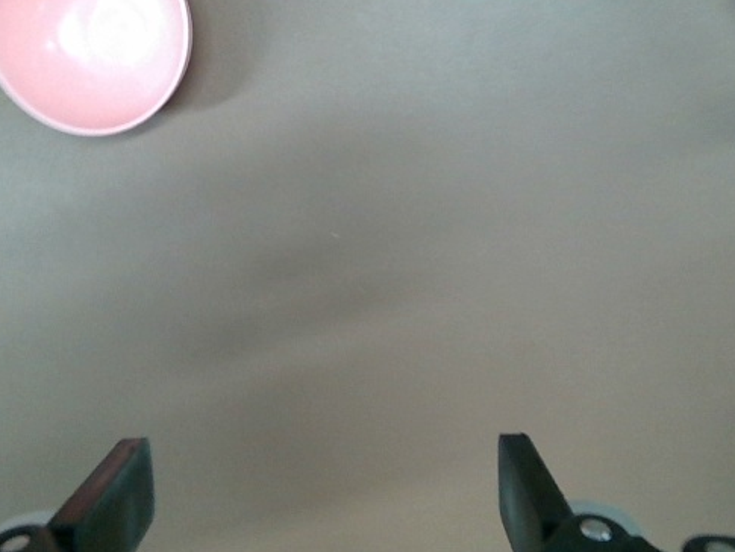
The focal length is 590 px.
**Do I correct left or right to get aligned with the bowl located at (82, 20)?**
left

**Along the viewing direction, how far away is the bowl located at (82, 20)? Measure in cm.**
40.1

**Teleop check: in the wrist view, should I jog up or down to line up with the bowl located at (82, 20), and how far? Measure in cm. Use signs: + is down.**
-17.4

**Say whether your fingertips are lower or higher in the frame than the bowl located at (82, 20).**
lower

